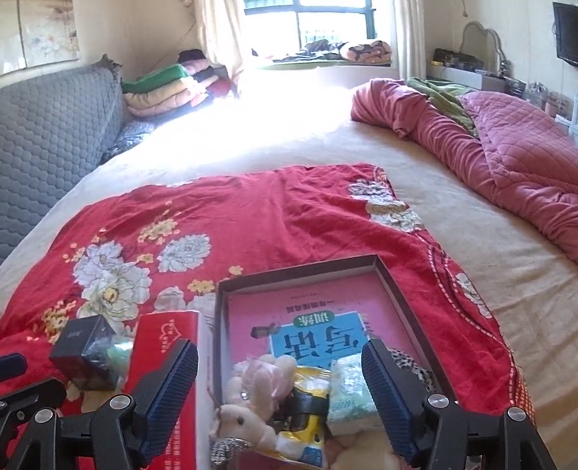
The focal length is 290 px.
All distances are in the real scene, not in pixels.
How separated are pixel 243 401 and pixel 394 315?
8.53 inches

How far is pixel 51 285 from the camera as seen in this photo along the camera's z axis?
0.448 meters

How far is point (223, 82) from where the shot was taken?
2238 mm

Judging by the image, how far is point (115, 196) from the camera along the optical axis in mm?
719

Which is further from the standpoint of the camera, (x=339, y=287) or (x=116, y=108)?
(x=116, y=108)

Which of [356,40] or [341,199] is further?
[356,40]

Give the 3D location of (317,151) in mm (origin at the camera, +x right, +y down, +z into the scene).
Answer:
(85, -252, 841)

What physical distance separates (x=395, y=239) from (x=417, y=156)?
1.586 feet

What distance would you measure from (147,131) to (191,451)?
167.7 cm

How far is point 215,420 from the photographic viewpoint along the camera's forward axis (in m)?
0.210

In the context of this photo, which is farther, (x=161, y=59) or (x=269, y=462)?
(x=161, y=59)

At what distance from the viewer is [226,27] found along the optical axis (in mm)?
2066

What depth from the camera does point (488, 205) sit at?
0.545 meters

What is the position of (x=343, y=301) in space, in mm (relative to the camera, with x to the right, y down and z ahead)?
(72, 85, 364)

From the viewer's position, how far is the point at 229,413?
186 millimetres

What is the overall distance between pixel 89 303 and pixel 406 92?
109.7 cm

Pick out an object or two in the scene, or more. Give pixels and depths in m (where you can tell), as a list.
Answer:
- shallow grey box (302, 275): 0.391 m
- plush rabbit (251, 420): 0.184 m
- yellow packet (309, 410): 0.205 m
- cream plush (367, 462): 0.169 m
- leopard-print cloth (418, 371)
- pale green tissue packet (348, 387): 0.207 m

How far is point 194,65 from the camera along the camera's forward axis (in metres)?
1.999
